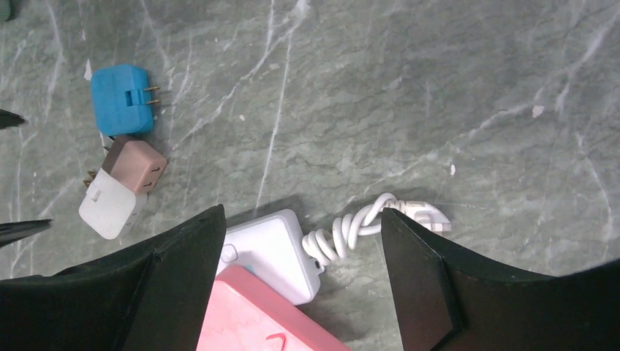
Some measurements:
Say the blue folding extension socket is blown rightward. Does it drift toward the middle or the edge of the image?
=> the middle
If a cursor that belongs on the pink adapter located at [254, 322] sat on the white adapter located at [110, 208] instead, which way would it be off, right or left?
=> left
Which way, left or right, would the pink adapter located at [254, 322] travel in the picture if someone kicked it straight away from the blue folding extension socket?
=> right
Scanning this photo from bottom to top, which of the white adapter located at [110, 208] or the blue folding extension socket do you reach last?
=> the blue folding extension socket
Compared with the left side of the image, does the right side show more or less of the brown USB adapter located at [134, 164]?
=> less
